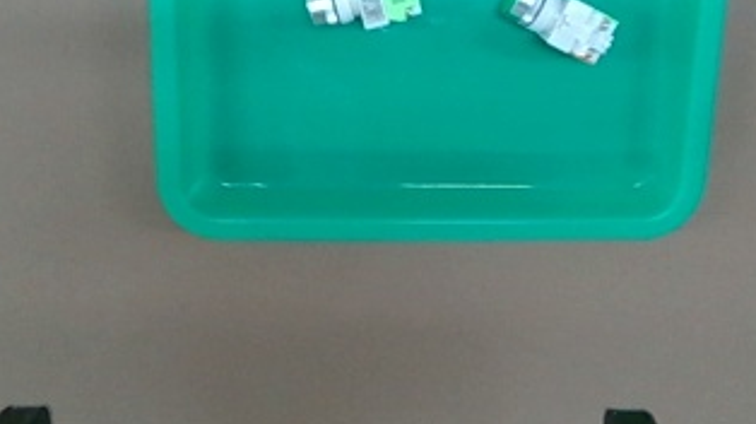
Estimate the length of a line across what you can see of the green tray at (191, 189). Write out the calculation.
True size ≈ 33.2 cm
Edges: (150, 12), (725, 12)
Size in the image = 725 - 150 = 575 px
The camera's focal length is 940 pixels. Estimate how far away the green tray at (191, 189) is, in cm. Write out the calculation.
Depth = focal length * true size / size in the image = 940 * 33.2 / 575 = 54.3 cm
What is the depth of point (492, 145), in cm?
58.7
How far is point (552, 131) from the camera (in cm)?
58.7
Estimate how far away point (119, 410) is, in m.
0.618
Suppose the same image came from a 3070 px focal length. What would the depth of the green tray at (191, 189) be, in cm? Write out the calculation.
Depth = focal length * true size / size in the image = 3070 * 33.2 / 575 = 177.3 cm
